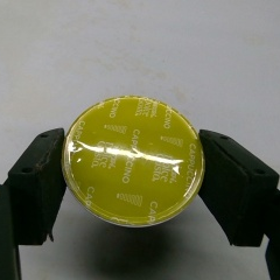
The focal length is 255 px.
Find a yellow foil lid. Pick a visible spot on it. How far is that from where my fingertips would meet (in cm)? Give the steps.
Where the fingertips would meet: pixel (130, 154), depth ≈ 11.2 cm
Yellow foil lid: pixel (132, 160), depth ≈ 8.1 cm
Forward = object depth - fingertip depth = 8.1 - 11.2 = -3.1 cm
Right of the fingertips ≈ -0.2 cm
Down from the fingertips ≈ 0.0 cm
Distance = √(forward² + right² + down²) = √((-3.1)² + (-0.2)² + 0.0²) = 3.1 cm
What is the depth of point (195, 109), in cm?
16.4
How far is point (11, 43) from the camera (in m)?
0.204
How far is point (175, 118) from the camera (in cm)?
8.9
